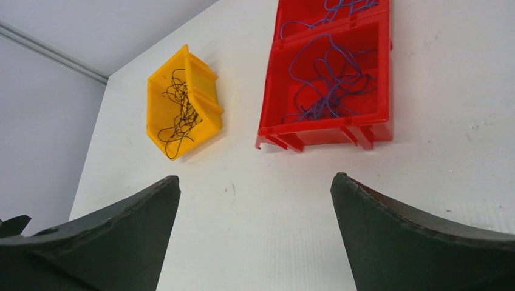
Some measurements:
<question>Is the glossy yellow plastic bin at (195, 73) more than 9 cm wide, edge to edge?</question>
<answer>yes</answer>
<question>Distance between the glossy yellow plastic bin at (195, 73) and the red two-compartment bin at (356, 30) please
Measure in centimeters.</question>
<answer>30.5 cm</answer>
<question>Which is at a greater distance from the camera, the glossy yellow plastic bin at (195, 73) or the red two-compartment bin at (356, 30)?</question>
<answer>the glossy yellow plastic bin</answer>
